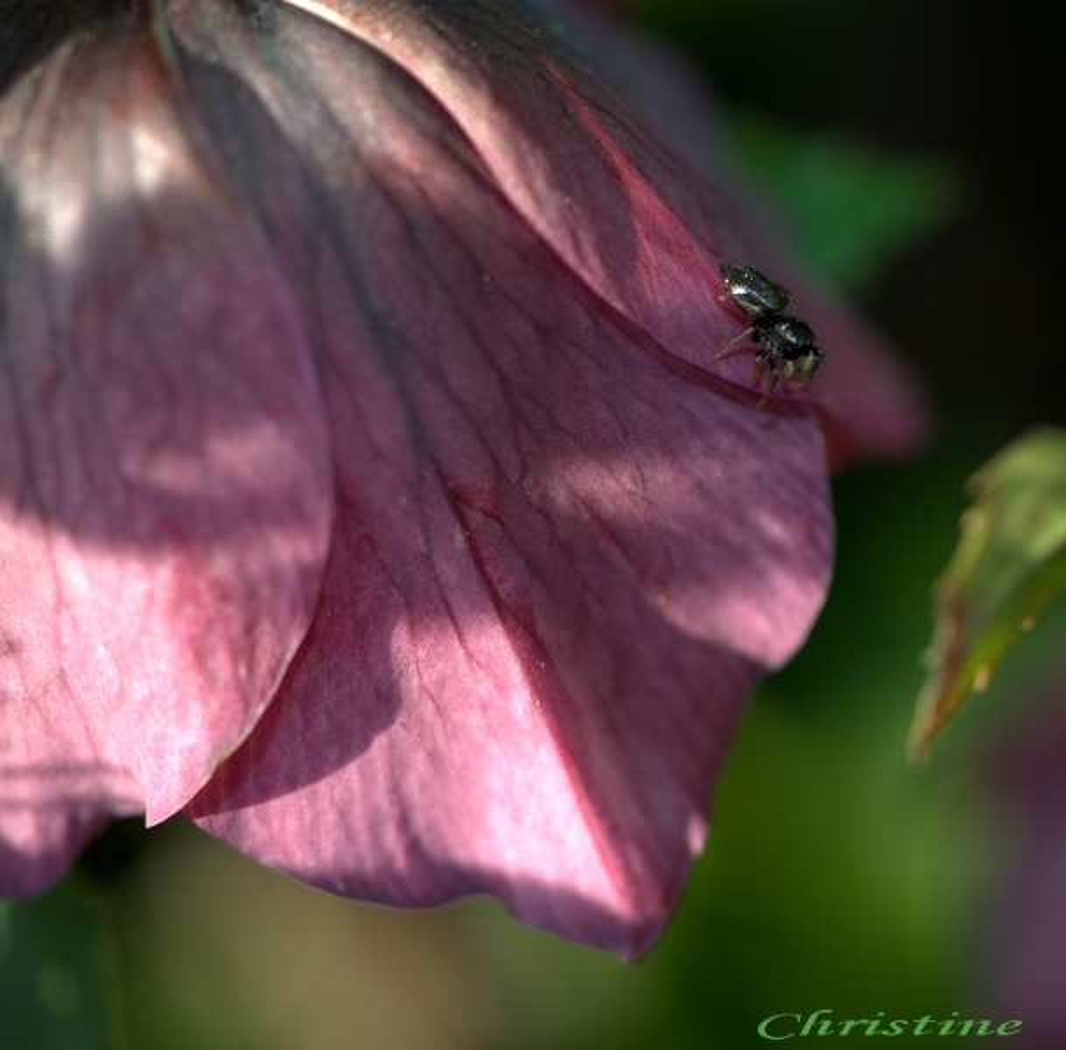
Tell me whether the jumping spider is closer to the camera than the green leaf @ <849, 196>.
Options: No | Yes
Yes
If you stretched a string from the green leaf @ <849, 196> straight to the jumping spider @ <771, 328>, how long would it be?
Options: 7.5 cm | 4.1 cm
4.1 cm
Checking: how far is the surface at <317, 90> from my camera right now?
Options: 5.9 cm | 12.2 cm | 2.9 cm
5.9 cm
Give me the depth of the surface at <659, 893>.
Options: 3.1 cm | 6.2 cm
6.2 cm
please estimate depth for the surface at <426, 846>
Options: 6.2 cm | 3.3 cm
6.2 cm
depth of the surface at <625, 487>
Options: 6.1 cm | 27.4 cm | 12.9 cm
6.1 cm
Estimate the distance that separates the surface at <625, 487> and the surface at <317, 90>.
1.5 cm.
